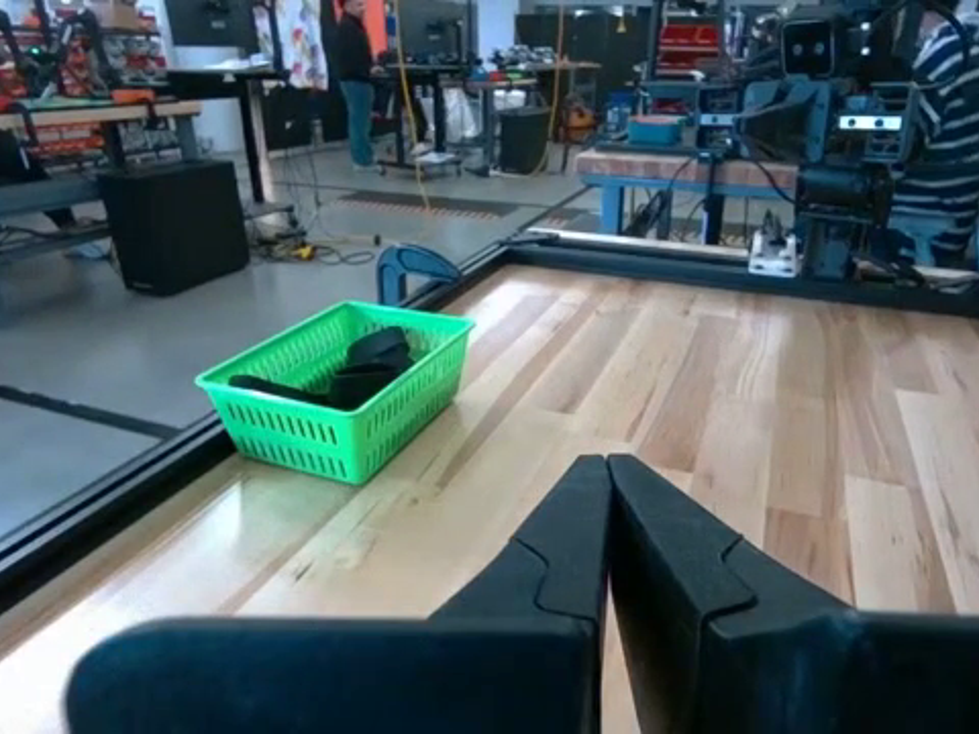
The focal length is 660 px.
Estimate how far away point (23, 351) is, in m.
2.612
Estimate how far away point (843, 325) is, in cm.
63.5
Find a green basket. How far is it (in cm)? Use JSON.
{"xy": [327, 441], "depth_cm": 36.3}
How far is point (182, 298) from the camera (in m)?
3.216
